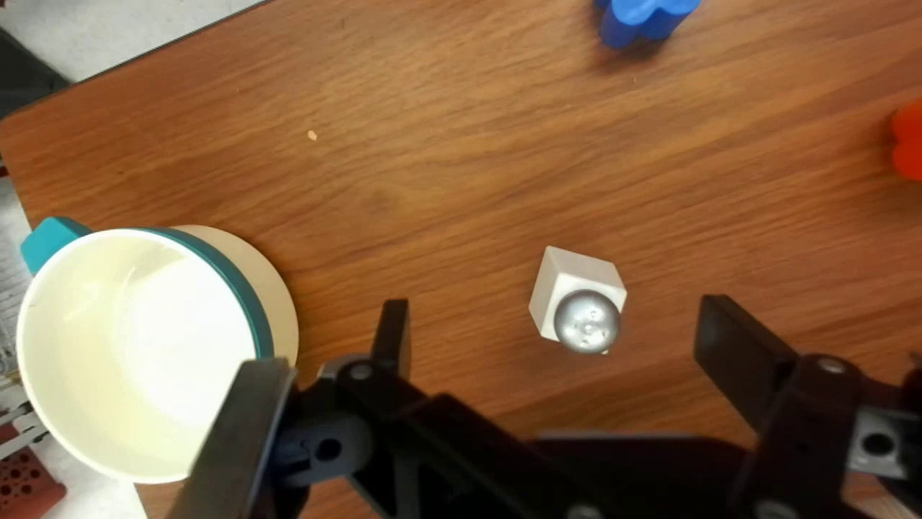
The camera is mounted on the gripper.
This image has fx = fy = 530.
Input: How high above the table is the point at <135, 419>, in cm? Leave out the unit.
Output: 3
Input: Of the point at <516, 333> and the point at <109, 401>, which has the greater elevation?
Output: point at <109, 401>
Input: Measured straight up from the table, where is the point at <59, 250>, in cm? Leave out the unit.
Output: 6
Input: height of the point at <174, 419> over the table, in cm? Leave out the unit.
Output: 2
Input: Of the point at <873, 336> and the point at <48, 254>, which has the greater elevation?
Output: point at <48, 254>
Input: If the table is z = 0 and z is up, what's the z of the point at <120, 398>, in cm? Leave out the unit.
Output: 3
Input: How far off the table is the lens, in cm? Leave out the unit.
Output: 28
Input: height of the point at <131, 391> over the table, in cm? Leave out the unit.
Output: 2
